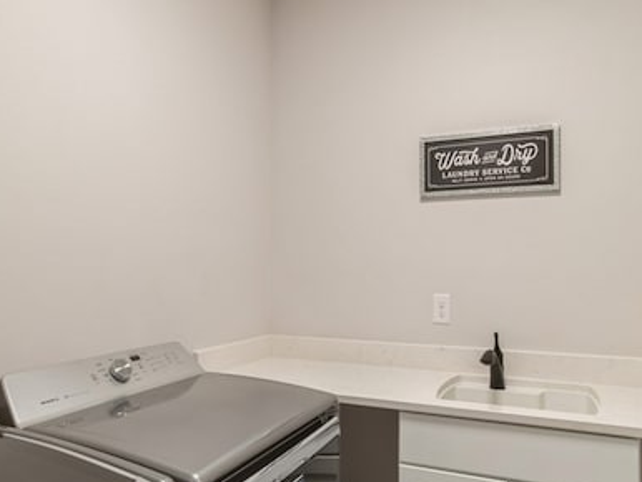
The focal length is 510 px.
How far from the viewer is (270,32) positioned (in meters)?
2.59

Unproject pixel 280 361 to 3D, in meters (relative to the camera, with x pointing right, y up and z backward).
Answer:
(-0.19, -0.56, -2.30)

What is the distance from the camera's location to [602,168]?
1914mm

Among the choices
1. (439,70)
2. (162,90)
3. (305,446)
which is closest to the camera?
(305,446)

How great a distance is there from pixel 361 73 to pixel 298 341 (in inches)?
49.2

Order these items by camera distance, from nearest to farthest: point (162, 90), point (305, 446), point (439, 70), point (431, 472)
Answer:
point (305, 446), point (431, 472), point (162, 90), point (439, 70)

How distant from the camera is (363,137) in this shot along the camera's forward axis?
234cm

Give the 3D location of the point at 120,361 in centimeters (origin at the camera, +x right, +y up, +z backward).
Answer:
(-58, -35, -146)

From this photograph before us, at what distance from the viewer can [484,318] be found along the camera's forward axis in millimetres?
2048

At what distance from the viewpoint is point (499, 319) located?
2.03 m

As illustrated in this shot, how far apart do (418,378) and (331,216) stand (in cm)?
84

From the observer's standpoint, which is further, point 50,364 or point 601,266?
point 601,266

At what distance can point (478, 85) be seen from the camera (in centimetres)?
214

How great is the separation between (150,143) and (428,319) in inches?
50.5

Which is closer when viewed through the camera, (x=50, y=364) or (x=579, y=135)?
(x=50, y=364)

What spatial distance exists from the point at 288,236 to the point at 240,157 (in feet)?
1.43

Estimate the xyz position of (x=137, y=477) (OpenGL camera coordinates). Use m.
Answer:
(-0.32, -0.42, -0.86)

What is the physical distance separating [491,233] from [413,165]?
44 centimetres

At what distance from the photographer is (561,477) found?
1.38 metres

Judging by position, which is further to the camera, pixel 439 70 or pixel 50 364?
pixel 439 70

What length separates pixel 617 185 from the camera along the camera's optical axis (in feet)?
6.19

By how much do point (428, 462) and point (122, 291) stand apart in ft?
3.66

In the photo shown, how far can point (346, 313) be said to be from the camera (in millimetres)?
2313
